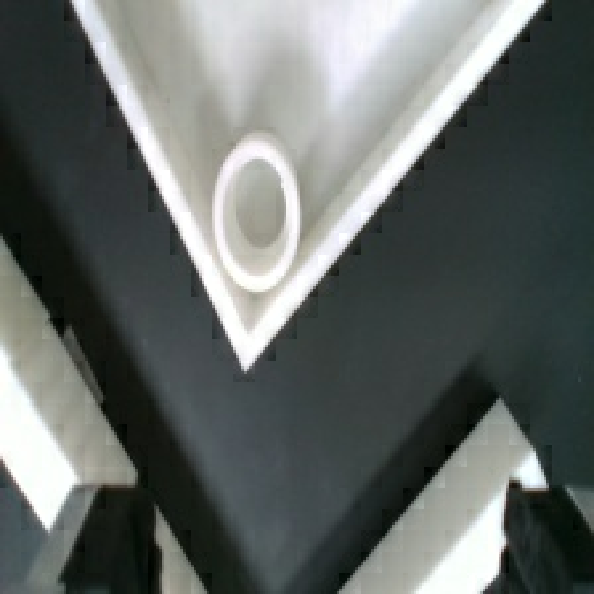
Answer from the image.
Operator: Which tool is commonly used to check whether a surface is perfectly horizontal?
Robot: A spirit level
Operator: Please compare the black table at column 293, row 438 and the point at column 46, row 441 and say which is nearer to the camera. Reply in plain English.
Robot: From the camera's viewpoint, the closer of the black table at column 293, row 438 and the point at column 46, row 441 is the point at column 46, row 441.
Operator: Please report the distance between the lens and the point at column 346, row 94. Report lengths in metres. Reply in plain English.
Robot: The point at column 346, row 94 lies at roughly 0.192 m from the camera.
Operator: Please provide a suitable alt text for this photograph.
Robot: A white ring-shaped part rests in the corner of a white tray-like object on a dark surface.
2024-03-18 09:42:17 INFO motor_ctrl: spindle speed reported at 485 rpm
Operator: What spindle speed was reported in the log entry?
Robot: The reported spindle speed was 485 rpm.
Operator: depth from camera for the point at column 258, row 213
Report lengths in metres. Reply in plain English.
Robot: Measured from the camera, the point at column 258, row 213 is 0.194 m away.
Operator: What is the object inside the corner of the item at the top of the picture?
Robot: A white ring-shaped or tubular piece
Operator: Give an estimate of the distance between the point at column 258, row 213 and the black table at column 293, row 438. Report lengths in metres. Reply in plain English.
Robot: The straight-line distance between the point at column 258, row 213 and the black table at column 293, row 438 is 0.068 m.
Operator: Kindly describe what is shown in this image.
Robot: The image shows a dark surface with a white, raised-edged object holding a round hollow part in its corner, further white pieces at the lower left and lower right, and dark gripper fingers at the bottom edges.
